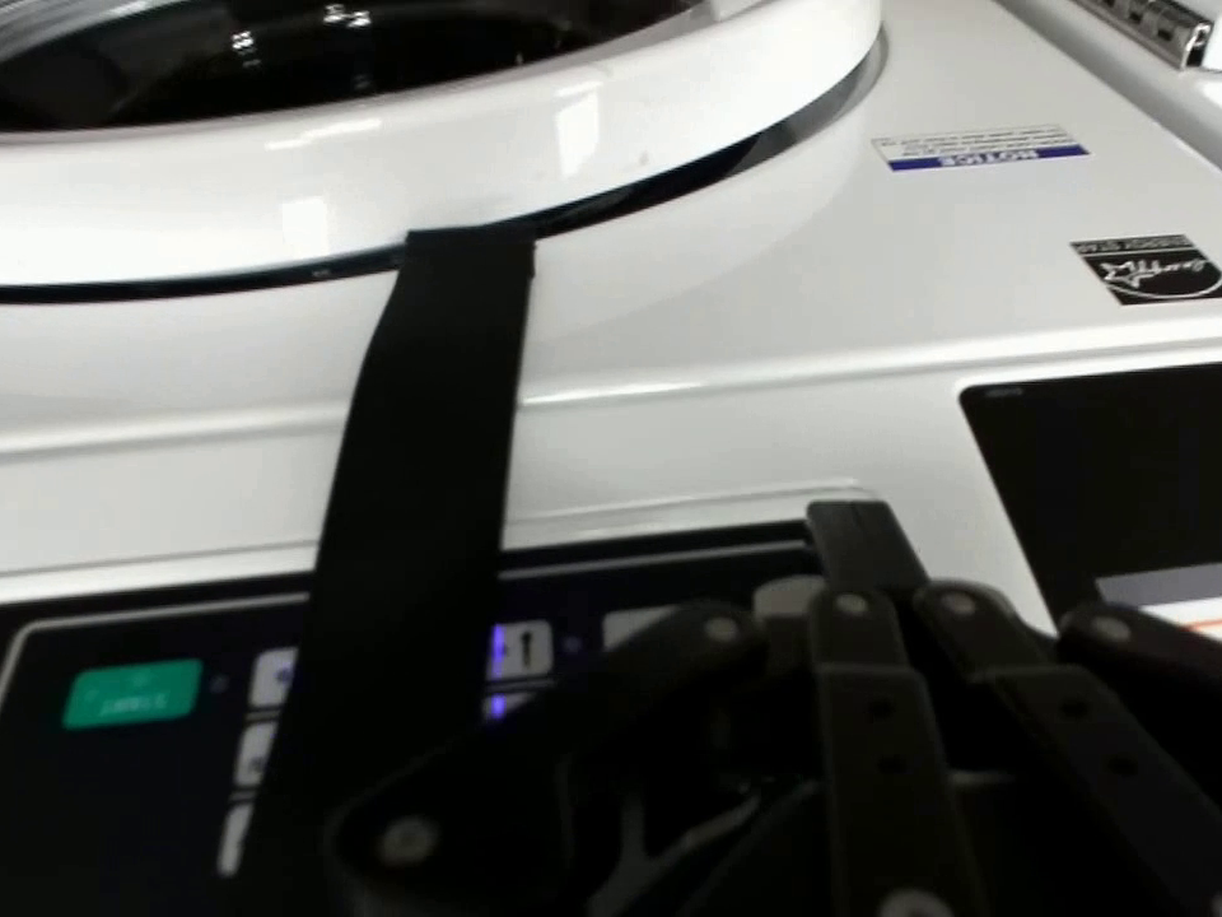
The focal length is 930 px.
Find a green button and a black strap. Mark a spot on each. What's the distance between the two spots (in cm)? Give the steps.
Green button: pixel (129, 693), depth: about 17.8 cm
Black strap: pixel (415, 413), depth: about 21.9 cm
Difference in the image plane: about 7.0 cm
Depth difference = 21.9 - 17.8 = 4.1 cm
Total distance = sqrt(difference in the image plane^2 + depth difference^2) = sqrt(7.0^2 + 4.1^2) = 8.1 cm
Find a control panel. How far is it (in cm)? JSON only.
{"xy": [129, 805], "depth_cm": 16.5}
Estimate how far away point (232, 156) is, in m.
0.258
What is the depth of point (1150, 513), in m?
0.205
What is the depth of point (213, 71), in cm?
51.7
